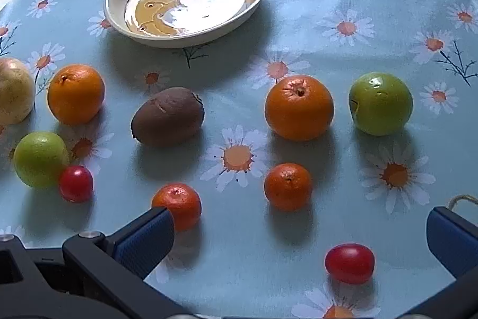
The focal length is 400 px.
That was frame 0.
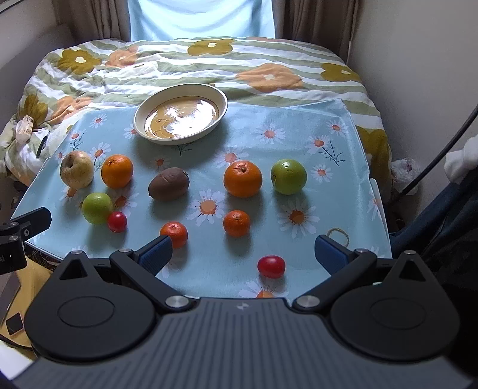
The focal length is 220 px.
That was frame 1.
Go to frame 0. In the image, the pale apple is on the left.
